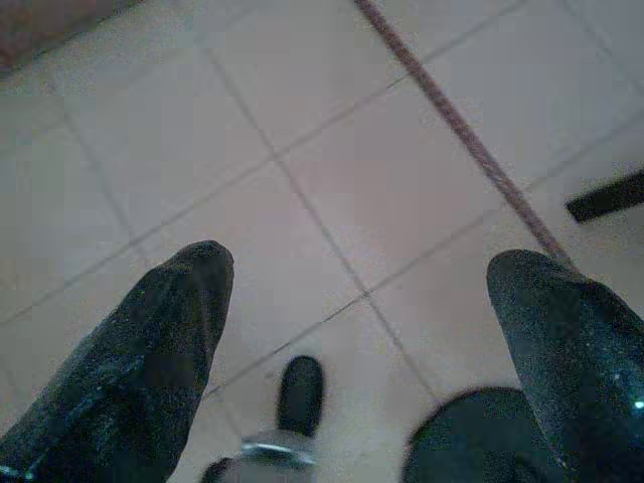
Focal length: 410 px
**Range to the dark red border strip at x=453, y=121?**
73.0 cm.

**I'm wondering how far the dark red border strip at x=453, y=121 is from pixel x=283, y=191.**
33.4 cm.

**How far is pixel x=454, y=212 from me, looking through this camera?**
69.3 cm.

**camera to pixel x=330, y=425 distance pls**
63.5 cm.

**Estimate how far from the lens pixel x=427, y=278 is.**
67.4 cm.

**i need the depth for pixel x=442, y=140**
71.8 cm.

